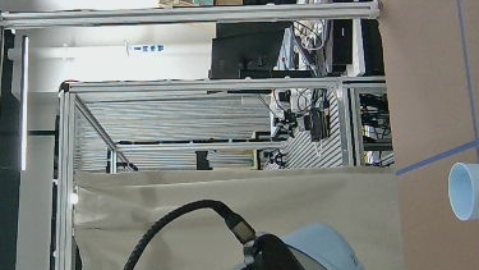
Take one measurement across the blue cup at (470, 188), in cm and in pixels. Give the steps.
True span ≈ 6.8 cm
Opposite edges: (469, 165), (472, 218)
Span in the image = √((472 − 469)² + (218 − 165)²) = 53 px
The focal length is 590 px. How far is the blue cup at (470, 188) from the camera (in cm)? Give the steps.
Depth = focal length × true span ÷ span in the image = 590 × 6.8 ÷ 53 = 75.7 cm
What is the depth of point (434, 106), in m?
1.076
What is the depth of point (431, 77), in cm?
108.6
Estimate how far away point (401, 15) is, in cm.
123.3
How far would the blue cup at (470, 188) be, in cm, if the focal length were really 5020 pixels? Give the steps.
Depth = focal length × true span ÷ span in the image = 5020 × 6.8 ÷ 53 = 644.1 cm
